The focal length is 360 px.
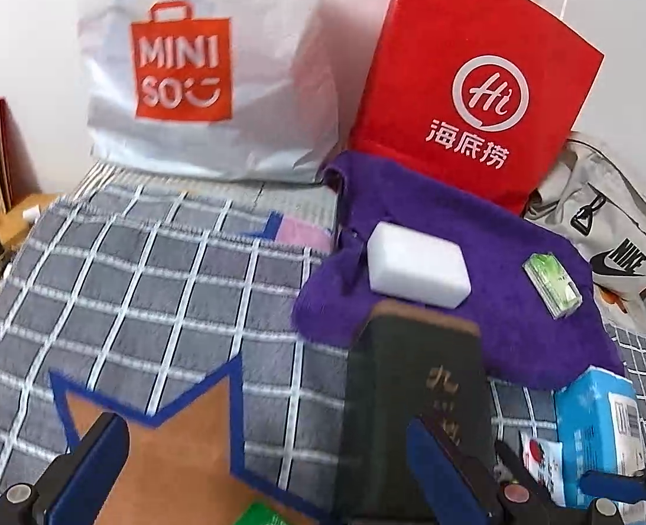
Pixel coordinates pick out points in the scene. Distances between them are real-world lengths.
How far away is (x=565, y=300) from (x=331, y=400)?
297 millimetres

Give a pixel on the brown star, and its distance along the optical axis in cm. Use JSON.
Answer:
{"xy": [179, 469], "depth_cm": 16.8}

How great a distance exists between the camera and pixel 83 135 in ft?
1.524

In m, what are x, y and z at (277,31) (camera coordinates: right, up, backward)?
(-0.024, 0.165, -0.217)

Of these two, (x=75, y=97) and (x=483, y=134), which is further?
(x=75, y=97)

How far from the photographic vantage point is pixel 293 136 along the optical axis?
31.3 cm

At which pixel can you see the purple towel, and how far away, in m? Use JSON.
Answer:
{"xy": [510, 285], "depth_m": 0.360}

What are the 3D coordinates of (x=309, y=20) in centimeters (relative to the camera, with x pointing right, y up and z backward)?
(-0.2, 17.6, -22.1)

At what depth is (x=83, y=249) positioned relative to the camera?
243 millimetres

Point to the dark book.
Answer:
[415,410]

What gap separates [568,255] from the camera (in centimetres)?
39.8

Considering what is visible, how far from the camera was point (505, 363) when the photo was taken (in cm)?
25.2

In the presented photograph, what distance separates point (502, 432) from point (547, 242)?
0.893 ft

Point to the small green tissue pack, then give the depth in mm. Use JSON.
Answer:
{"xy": [554, 285], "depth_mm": 350}

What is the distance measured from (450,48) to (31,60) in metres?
0.559

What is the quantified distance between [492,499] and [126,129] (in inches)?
14.12

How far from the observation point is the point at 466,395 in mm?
183

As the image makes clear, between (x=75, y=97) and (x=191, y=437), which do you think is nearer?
(x=191, y=437)

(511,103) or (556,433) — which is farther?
(511,103)

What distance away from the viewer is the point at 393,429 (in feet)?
0.527

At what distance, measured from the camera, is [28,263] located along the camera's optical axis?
0.219 m

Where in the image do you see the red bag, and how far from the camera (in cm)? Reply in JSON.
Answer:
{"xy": [468, 84], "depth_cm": 31.1}

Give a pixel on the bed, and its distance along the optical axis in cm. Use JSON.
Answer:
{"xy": [132, 285], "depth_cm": 24.1}
